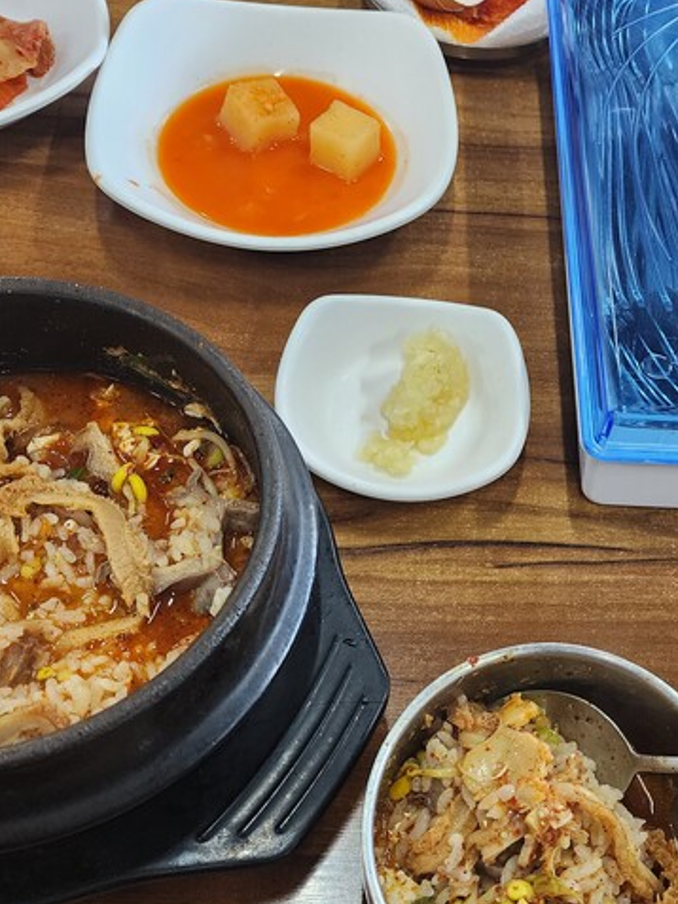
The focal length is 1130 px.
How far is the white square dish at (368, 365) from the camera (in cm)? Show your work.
Edge pixels: (274, 398), (531, 398)
Actual span ~ 9.4 cm
Span in the image = 531 - 274 = 257 px
Distance from the camera = focal length * actual span / span in the image = 1130 * 9.4 / 257 = 41.3 cm
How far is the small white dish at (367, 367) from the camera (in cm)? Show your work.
Edge pixels: (273, 397), (530, 397)
Actual span ~ 9.4 cm
Span in the image = 530 - 273 = 257 px
Distance from the camera = focal length * actual span / span in the image = 1130 * 9.4 / 257 = 41.3 cm
